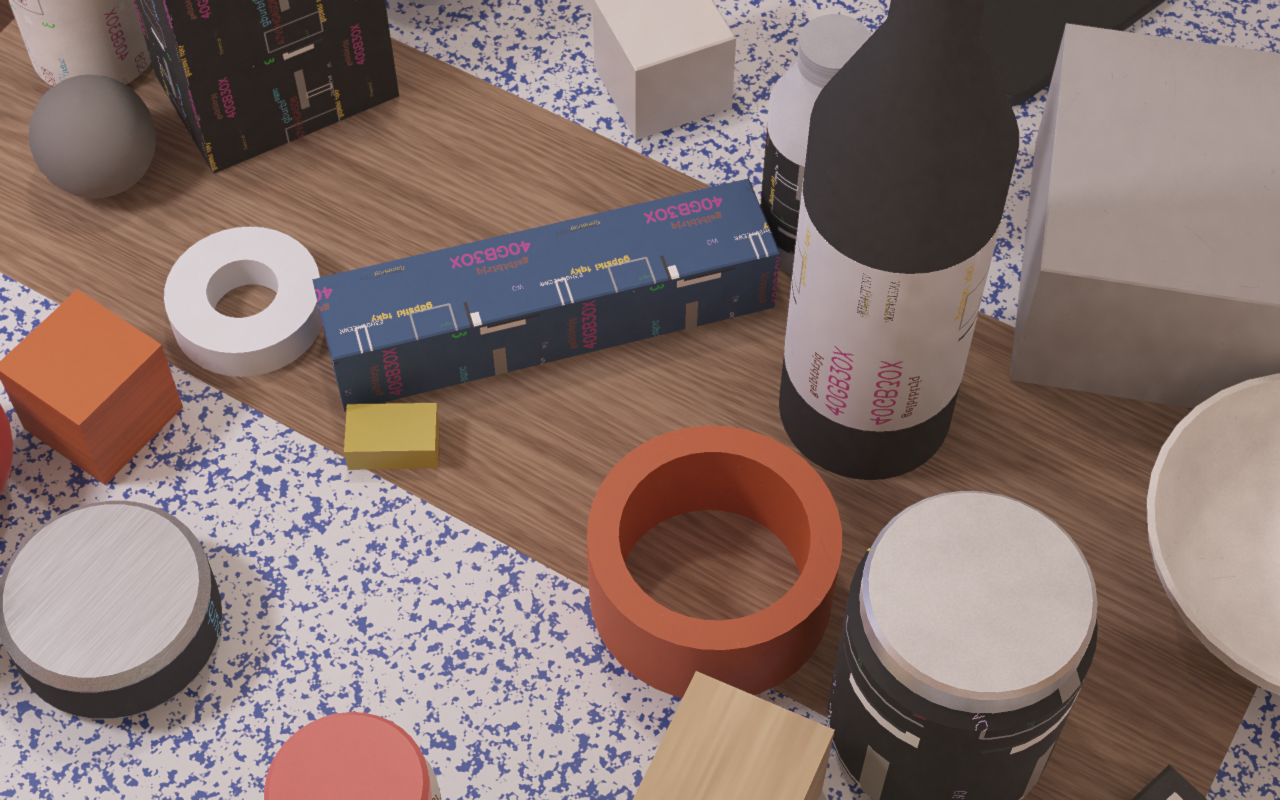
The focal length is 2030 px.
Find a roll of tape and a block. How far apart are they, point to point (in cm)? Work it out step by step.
Roll of tape: at (725, 485), depth: about 84.4 cm
Block: at (391, 436), depth: about 86.4 cm
Offset across the image: about 14.3 cm
Depth offset = 86.4 - 84.4 = 2.0 cm
Total distance = sqrt(offset across the image^2 + depth offset^2) = sqrt(14.3^2 + 2.0^2) = 14.4 cm
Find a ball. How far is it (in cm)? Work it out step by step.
Location: (92, 136)
Edges: (29, 136), (155, 136)
Span in the image = 155 - 29 = 126 px
Physical span: about 5.5 cm
Depth = focal length * physical span / span in the image = 2030 * 5.5 / 126 = 88.6 cm
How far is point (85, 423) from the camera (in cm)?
83.1
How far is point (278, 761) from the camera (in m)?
0.69
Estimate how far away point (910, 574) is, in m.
0.71
